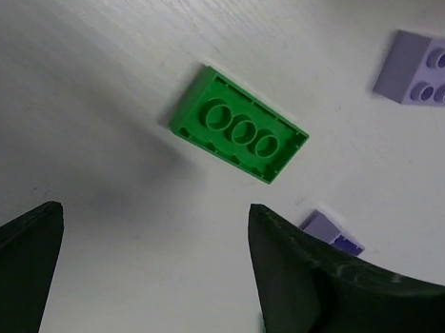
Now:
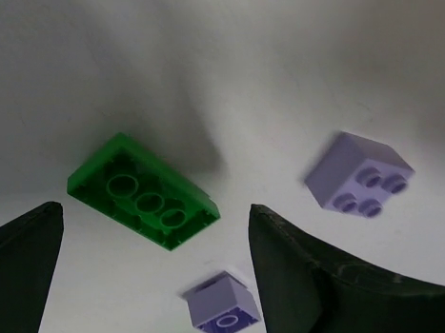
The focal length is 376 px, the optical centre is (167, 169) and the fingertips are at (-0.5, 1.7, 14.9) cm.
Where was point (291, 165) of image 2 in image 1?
[358, 74]
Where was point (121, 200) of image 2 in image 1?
[219, 134]
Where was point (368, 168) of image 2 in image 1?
[435, 49]
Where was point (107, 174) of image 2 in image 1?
[204, 107]
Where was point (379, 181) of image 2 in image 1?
out of view
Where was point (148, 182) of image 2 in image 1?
[240, 108]
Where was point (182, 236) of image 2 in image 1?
[277, 165]
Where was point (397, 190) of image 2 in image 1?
out of view
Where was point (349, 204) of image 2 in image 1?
[425, 90]
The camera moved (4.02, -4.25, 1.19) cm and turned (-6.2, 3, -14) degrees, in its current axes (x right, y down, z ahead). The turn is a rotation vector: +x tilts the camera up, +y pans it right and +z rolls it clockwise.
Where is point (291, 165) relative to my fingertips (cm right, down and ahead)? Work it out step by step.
In image 1: (358, 74)
Lens distortion: small
Corrected for the turn = (358, 74) rotated by (6.2, -3, 14) degrees = (361, 80)
Shift in y = 80 - 165 = -85 px
Pixels from centre = 80 - 169 = -89 px
Depth = (focal length * move down - pixels from centre * move ahead) / shift = (376 * (-4.25) - (-89) * 1.19) / (-85) = (-1598 - (-105.91)) / (-85) = -1492.09 / (-85) = 17.6 cm
Right of the camera = (x - centre x) * depth / focal length = (291 - 167) * 17.6 / 376 = 5.8 cm
Down from the camera = (y - centre y) * depth / focal length = (165 - 169) * 17.6 / 376 = -0.2 cm
From the fingertips = (right, down, depth) - fingertips = (5.8, -0.2, 17.6) - (-0.5, 1.7, 14.9) = (6.3, -1.9, 2.7) cm
Would the fingertips close on that exact spot? no
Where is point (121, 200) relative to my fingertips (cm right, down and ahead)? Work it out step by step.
In image 1: (219, 134)
Lens distortion: small
Corrected for the turn = (219, 134) rotated by (6.2, -3, 14) degrees = (212, 105)
Shift in y = 105 - 200 = -95 px
Pixels from centre = 105 - 169 = -64 px
Depth = (focal length * move down - pixels from centre * move ahead) / shift = (376 * (-4.25) - (-64) * 1.19) / (-95) = (-1598 - (-76.16)) / (-95) = -1521.84 / (-95) = 16.0 cm
Right of the camera = (x - centre x) * depth / focal length = (121 - 167) * 16.0 / 376 = -2.0 cm
Down from the camera = (y - centre y) * depth / focal length = (200 - 169) * 16.0 / 376 = 1.3 cm
From the fingertips = (right, down, depth) - fingertips = (-2.0, 1.3, 16.0) - (-0.5, 1.7, 14.9) = (-1.5, -0.4, 1.1) cm
Would the fingertips close on that exact spot? maybe
